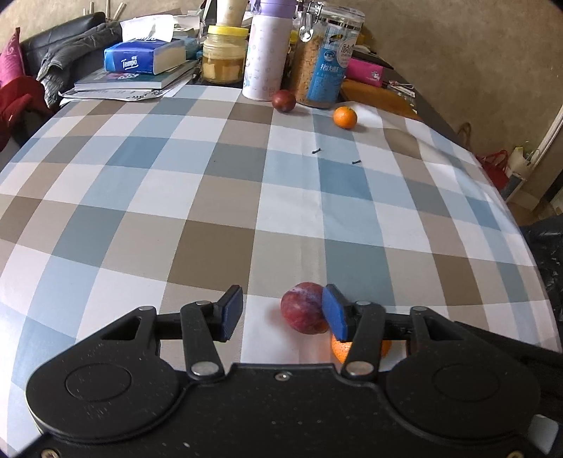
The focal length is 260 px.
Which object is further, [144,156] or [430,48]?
[430,48]

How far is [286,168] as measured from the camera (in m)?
0.294

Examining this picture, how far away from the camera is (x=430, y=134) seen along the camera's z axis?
0.445 meters

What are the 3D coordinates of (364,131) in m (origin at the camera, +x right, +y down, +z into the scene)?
(0.132, -0.159, 0.394)

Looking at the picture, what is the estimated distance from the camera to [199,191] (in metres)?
0.249

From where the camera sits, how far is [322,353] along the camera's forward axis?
172mm

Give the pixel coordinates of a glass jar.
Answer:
(326, 60)

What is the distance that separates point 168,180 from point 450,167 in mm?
431

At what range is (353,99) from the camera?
1.462ft

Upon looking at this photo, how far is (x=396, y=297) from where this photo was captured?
0.695 feet

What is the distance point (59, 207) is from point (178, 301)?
0.179 metres

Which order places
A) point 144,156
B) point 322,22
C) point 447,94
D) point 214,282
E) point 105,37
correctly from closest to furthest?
point 214,282 → point 144,156 → point 322,22 → point 105,37 → point 447,94

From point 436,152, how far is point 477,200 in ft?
0.376

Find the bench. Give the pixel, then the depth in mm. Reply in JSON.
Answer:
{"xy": [218, 197], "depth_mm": 248}

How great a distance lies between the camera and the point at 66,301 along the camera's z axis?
0.495ft

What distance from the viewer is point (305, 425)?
42 mm

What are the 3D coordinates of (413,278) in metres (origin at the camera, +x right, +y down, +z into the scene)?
(0.125, 0.047, 0.228)

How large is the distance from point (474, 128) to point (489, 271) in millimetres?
1825

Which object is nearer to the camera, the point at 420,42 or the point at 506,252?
the point at 506,252
